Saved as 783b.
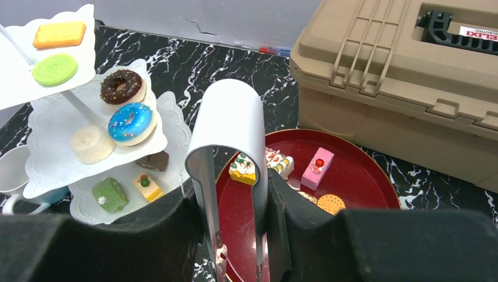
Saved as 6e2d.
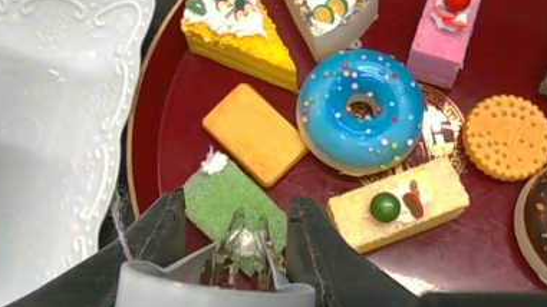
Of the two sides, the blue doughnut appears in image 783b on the left.
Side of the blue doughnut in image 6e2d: right.
